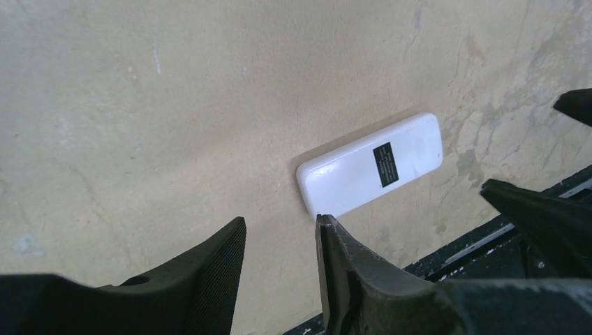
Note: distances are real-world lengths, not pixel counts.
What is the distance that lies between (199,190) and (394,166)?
161 mm

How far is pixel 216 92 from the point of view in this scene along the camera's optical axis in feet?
0.698

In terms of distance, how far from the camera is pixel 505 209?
0.555 feet

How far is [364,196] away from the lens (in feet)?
0.832

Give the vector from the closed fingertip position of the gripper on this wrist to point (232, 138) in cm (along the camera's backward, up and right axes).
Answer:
(-7.6, 4.8, -4.3)

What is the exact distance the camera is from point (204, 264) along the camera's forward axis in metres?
0.084

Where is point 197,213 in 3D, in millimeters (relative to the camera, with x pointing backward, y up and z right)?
(-232, -34, -80)

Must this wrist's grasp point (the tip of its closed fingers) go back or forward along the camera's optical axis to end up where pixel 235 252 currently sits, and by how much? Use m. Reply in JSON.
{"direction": "back", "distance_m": 0.033}

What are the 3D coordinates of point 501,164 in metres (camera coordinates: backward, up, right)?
(-0.322, 0.006, 0.218)

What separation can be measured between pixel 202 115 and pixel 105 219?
102 millimetres

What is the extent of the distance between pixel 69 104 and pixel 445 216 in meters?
0.340

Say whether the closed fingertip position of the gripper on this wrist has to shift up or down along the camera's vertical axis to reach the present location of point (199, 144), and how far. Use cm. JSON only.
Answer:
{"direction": "up", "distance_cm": 4.3}

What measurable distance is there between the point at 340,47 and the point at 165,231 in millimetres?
195

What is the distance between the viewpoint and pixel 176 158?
0.709 feet

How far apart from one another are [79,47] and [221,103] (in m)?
0.090

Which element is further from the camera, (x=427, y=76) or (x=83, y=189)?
(x=427, y=76)

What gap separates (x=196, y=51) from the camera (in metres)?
0.202

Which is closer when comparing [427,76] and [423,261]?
[427,76]

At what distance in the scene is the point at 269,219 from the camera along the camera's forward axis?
25.2 centimetres

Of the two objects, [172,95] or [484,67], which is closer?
[172,95]

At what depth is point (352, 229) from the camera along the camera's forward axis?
0.927ft

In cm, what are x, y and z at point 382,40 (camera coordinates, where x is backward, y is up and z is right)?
(-24.1, 10.5, 6.6)

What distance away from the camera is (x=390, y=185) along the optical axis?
259 millimetres

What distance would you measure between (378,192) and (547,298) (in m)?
0.229

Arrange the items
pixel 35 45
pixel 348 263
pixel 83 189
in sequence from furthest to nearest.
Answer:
pixel 83 189 → pixel 35 45 → pixel 348 263

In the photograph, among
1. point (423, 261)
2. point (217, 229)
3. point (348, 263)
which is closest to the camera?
point (348, 263)

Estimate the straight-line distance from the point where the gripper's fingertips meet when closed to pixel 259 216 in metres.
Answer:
0.105
